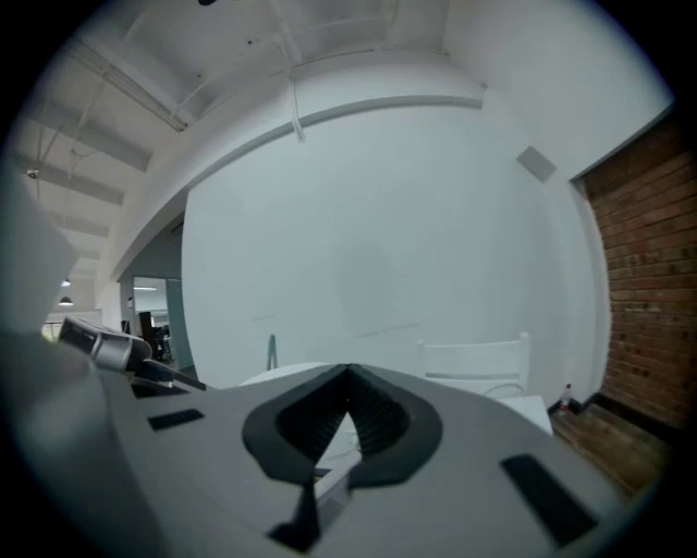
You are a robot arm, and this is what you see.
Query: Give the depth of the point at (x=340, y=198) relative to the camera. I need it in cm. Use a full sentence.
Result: The estimated depth of the point at (x=340, y=198) from the camera is 70.7 cm.
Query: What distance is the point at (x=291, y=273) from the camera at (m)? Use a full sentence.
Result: The point at (x=291, y=273) sits 0.715 m from the camera.
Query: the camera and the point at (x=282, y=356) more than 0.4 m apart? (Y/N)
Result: Y
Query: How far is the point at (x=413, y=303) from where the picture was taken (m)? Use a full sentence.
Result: The distance between the lens and the point at (x=413, y=303) is 0.632 m.
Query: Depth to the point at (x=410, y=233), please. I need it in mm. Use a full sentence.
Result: The z-distance from the camera to the point at (x=410, y=233) is 653 mm.
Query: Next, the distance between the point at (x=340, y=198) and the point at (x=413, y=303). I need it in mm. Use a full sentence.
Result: The actual distance between the point at (x=340, y=198) and the point at (x=413, y=303) is close to 557 mm.
